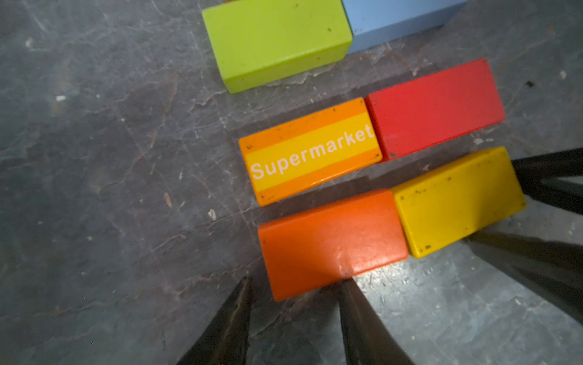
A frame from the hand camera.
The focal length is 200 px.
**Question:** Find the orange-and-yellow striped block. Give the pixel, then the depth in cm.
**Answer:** [310, 151], 8.8 cm

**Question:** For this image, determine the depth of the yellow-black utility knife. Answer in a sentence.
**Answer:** I can't see the yellow-black utility knife here.

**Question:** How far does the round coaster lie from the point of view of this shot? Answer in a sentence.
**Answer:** I'd need a view that shows the round coaster, and this one doesn't.

